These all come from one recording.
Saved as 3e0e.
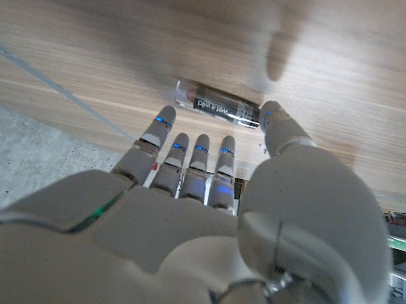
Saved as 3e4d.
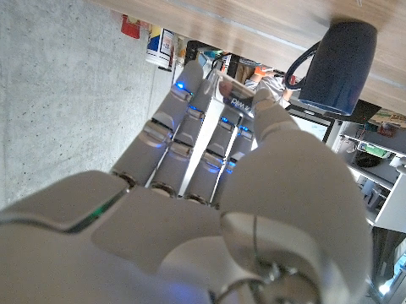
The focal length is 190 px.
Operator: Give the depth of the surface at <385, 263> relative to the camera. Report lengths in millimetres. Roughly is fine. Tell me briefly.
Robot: The surface at <385, 263> sits 1697 mm from the camera.
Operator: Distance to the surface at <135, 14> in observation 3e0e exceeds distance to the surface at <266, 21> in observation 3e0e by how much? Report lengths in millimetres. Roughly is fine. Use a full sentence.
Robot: The depth offset of the surface at <135, 14> in observation 3e0e relative to the surface at <266, 21> in observation 3e0e is 21 mm.
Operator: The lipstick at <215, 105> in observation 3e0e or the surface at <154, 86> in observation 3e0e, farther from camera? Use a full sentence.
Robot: Measured from the camera, the farther of the lipstick at <215, 105> in observation 3e0e and the surface at <154, 86> in observation 3e0e is the surface at <154, 86> in observation 3e0e.
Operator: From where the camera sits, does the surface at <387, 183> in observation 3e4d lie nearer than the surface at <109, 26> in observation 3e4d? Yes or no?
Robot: no
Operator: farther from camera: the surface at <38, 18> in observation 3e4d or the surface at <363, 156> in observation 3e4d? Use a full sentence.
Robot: When the surface at <38, 18> in observation 3e4d and the surface at <363, 156> in observation 3e4d are compared by camera distance, the farther is the surface at <363, 156> in observation 3e4d.
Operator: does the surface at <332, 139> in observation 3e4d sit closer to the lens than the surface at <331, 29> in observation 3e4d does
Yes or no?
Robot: no
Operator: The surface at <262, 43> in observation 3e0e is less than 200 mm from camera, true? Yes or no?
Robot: yes
